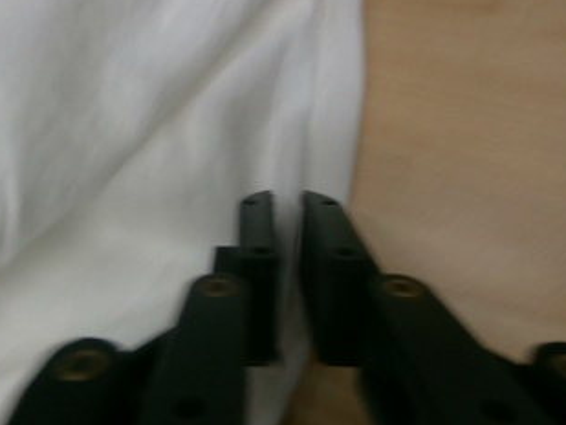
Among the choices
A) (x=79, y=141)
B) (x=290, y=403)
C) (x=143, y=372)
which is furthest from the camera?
(x=79, y=141)

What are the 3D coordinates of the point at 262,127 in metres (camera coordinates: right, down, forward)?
(-0.007, -0.027, 0.127)

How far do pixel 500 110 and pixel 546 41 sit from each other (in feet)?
0.111

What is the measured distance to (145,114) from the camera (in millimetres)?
134

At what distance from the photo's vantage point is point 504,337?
12.0cm

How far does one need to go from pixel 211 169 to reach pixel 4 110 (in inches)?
3.39

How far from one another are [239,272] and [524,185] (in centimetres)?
10.1

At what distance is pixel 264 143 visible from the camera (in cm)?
12.5

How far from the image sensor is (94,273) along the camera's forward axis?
0.411 feet

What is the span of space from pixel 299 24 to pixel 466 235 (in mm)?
88

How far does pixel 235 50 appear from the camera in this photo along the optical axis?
0.137m

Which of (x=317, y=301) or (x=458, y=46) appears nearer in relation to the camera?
(x=317, y=301)

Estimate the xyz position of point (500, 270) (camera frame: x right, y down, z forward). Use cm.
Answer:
(6.5, 1.7, 12.5)

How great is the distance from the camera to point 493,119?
138mm

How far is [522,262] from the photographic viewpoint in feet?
0.410

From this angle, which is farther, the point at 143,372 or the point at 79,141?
the point at 79,141

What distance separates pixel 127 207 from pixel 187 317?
78 millimetres

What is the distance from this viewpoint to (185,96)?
13.5 centimetres

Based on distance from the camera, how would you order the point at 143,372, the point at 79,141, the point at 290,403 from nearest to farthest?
the point at 143,372 → the point at 290,403 → the point at 79,141

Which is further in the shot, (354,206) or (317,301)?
(354,206)

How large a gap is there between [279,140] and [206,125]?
0.082ft

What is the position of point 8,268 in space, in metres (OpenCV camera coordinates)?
(-0.093, 0.019, 0.126)

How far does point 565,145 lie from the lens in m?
0.134
